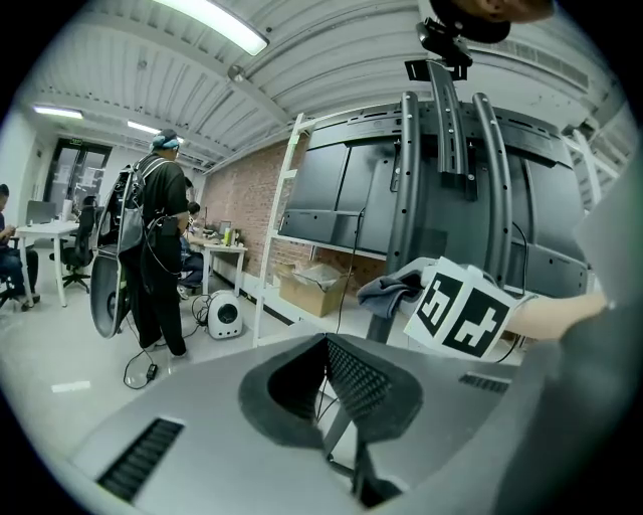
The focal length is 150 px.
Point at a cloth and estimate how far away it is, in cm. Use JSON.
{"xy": [380, 296], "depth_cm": 23.5}
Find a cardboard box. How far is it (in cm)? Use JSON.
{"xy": [308, 296], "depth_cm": 81.4}
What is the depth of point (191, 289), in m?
1.806
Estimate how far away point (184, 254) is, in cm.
154.0
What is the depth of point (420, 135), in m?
0.276
